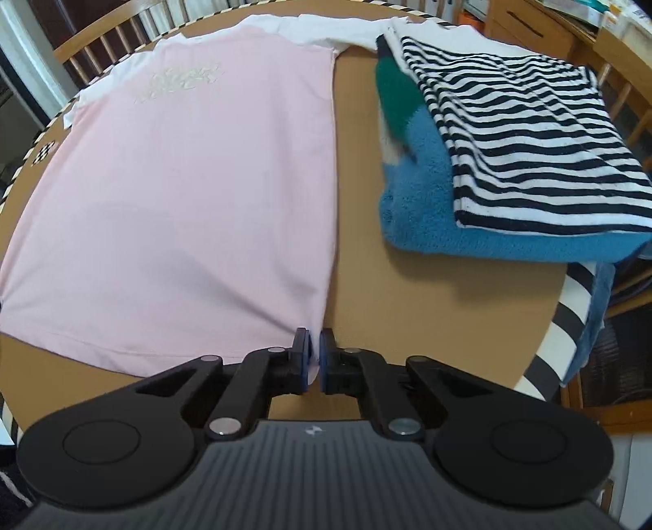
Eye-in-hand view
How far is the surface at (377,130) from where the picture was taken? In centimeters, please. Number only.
27.2
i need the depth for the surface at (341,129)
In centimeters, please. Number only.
27.7
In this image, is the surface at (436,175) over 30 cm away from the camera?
No
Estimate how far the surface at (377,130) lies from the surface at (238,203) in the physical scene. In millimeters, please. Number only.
151
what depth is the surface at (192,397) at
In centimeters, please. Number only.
6.4
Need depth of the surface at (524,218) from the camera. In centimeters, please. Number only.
15.1
